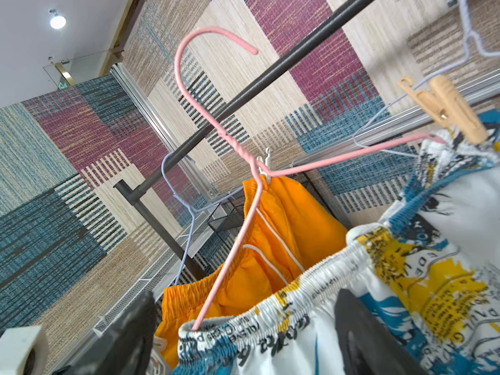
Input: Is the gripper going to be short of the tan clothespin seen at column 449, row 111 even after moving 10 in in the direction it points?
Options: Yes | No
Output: No
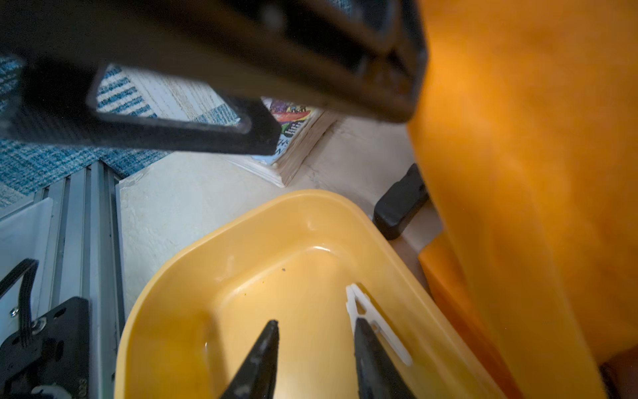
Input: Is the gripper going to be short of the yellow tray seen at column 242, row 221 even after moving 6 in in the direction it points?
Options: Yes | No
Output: No
